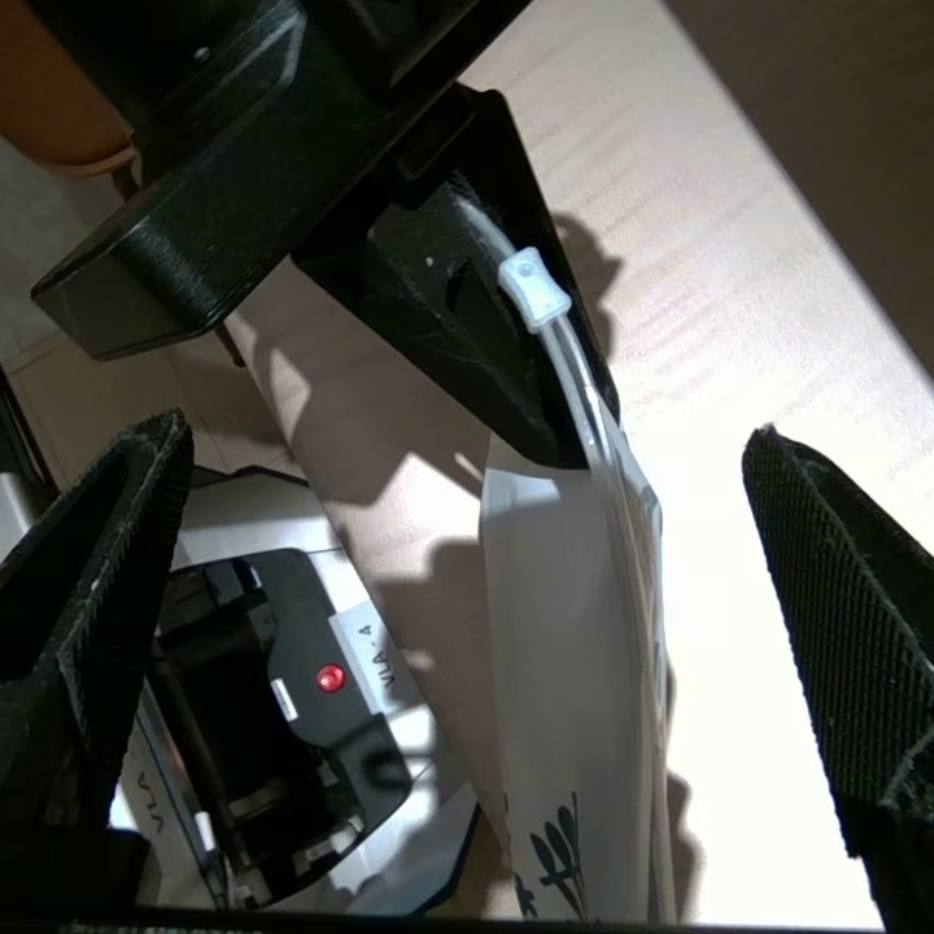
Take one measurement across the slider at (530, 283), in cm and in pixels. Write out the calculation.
True size ≈ 1.4 cm
Opposite edges: (513, 256), (553, 320)
Apparent size = √((553 − 513)² + (320 − 256)²) = 75 px
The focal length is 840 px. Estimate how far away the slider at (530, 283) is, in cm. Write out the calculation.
Depth = focal length × true size / apparent size = 840 × 1.4 / 75 = 15.7 cm
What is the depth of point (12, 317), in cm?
124.3
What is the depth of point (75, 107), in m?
0.69
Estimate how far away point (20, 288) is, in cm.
124.4
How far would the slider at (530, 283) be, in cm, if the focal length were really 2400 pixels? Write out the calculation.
Depth = focal length × true size / apparent size = 2400 × 1.4 / 75 = 44.8 cm
